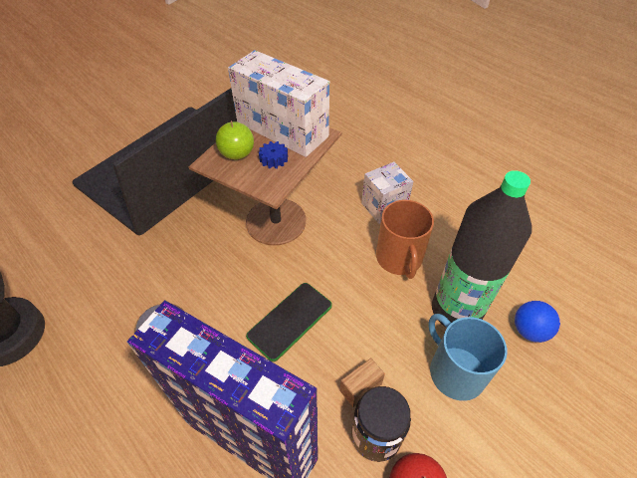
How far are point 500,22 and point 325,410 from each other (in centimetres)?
129.1

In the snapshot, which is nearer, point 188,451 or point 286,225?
point 188,451

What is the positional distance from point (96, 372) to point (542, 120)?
1095 millimetres

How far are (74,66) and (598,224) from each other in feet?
4.44

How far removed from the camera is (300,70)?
723mm

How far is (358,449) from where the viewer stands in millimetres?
643

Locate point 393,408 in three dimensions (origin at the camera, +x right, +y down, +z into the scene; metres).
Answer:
(0.096, 0.216, 0.590)

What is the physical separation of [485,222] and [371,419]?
11.34 inches

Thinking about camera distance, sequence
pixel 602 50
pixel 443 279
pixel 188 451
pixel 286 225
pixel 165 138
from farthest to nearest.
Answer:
pixel 602 50, pixel 286 225, pixel 165 138, pixel 443 279, pixel 188 451

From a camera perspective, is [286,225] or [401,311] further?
[286,225]

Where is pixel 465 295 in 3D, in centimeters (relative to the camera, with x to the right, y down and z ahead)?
(22.0, 8.4, 69.2)

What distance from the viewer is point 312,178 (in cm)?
99.9

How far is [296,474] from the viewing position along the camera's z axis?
53.4cm

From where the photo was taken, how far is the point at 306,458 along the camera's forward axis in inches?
21.72

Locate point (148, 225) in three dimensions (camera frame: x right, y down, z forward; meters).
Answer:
(-0.330, -0.026, 0.900)

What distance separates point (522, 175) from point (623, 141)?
70.3cm

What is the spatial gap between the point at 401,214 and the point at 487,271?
239mm

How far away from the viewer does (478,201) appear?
61.3 cm

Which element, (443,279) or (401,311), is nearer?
(443,279)

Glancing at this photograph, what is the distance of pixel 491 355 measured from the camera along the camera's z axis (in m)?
0.69

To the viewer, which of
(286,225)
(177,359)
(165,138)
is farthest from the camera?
(286,225)

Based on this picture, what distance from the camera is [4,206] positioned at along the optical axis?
3.119 feet

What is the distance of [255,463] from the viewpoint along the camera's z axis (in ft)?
1.95
